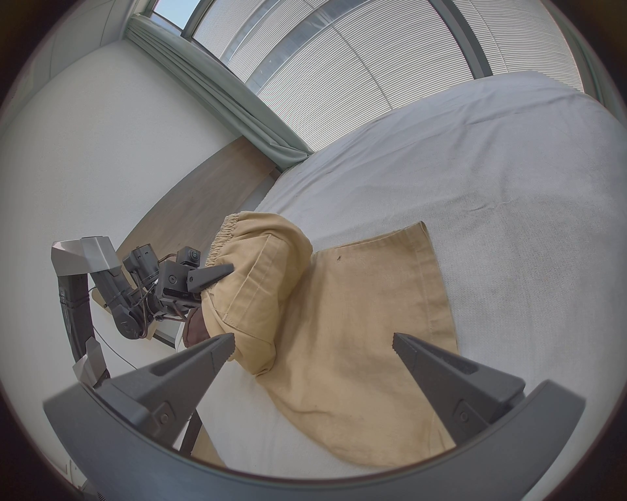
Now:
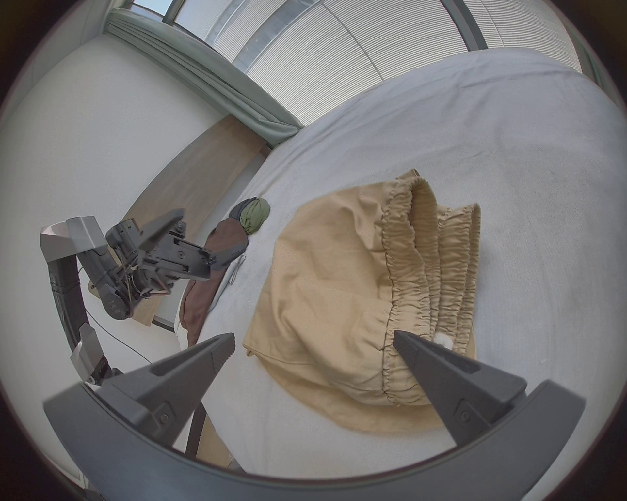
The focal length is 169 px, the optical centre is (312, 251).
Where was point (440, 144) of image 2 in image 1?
[447, 193]
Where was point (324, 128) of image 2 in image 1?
[333, 157]
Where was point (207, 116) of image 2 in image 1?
[220, 136]
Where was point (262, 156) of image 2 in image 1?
[272, 179]
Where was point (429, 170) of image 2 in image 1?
[435, 221]
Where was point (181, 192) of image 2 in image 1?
[190, 210]
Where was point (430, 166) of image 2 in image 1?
[436, 217]
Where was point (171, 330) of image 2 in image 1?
[172, 345]
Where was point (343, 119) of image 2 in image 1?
[352, 151]
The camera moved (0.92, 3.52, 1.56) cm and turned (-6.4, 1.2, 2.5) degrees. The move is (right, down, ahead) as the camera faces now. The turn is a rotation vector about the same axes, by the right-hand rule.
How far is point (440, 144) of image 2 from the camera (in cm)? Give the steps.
Match in image 1: (447, 193)
Lens distortion: too large to triangulate
Estimated depth ≈ 18.3 cm
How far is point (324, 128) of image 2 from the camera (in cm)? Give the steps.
Match in image 1: (333, 157)
Lens distortion: too large to triangulate
Estimated depth ≈ 65.6 cm
